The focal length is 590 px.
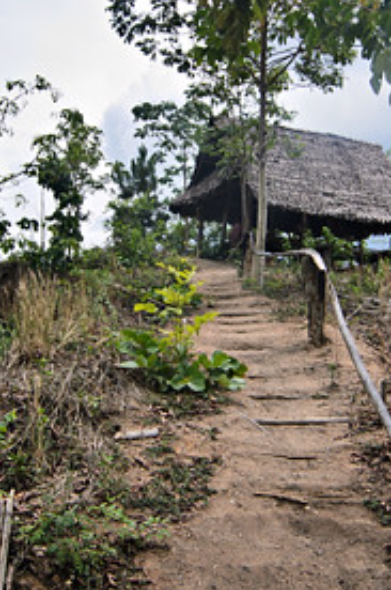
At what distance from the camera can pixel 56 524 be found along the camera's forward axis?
2.90 metres

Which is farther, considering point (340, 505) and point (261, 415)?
point (261, 415)

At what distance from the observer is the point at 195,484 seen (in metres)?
3.66

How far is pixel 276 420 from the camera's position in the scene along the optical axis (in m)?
4.70

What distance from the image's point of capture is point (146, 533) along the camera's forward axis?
10.1ft

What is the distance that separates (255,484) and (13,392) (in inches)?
70.5

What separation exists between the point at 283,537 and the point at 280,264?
10.4 m

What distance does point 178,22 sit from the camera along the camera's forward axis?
16.0m

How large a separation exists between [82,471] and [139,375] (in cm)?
179

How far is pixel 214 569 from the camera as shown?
2.90 meters

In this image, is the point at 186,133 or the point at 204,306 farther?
the point at 186,133

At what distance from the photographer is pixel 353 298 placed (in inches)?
323

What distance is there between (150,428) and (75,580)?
167cm

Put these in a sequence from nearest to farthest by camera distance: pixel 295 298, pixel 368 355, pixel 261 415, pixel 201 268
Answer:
pixel 261 415 → pixel 368 355 → pixel 295 298 → pixel 201 268

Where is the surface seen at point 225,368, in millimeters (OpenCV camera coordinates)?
(269, 674, 5501)

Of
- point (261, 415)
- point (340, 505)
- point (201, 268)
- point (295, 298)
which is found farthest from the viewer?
point (201, 268)

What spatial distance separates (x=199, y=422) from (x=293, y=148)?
10617 mm

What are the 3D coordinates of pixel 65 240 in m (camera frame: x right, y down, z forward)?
(-2.43, -1.02, 10.80)

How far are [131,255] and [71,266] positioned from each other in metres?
1.35

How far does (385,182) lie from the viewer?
59.8 ft

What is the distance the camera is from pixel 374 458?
393 cm

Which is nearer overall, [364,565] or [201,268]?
[364,565]

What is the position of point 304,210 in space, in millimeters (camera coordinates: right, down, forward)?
(2806, -2213, 15371)
